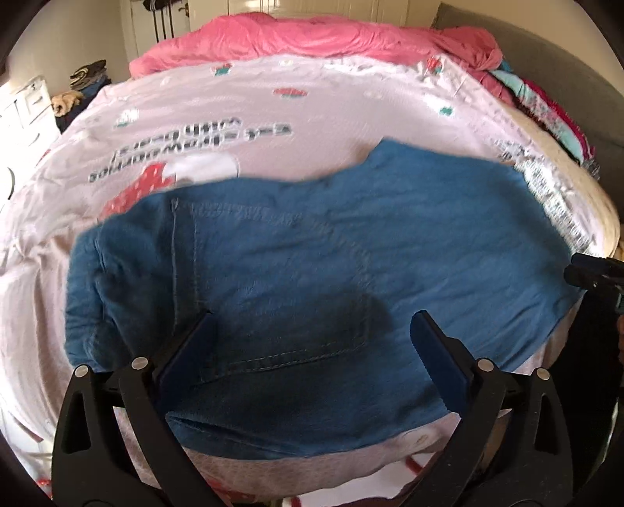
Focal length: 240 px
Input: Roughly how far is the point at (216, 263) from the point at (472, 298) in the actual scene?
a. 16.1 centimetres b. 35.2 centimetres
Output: a
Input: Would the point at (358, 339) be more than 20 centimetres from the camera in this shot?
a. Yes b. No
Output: b
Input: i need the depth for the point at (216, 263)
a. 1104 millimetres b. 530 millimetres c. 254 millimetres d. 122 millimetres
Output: d
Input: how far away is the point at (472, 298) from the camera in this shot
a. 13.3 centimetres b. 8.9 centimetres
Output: a
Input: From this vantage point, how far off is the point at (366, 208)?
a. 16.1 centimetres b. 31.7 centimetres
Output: a
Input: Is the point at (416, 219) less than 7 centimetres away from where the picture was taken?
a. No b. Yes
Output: a
